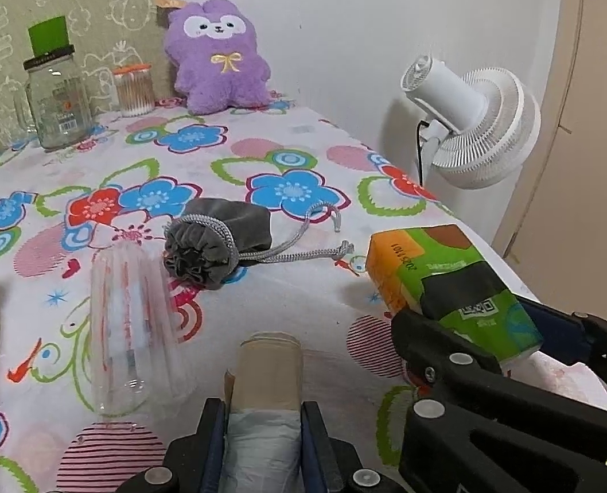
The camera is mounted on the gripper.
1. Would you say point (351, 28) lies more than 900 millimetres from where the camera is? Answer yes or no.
No
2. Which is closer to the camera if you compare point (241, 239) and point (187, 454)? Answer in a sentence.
It's point (187, 454).
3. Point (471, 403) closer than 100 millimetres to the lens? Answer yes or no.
Yes
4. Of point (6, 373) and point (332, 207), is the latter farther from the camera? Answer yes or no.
Yes
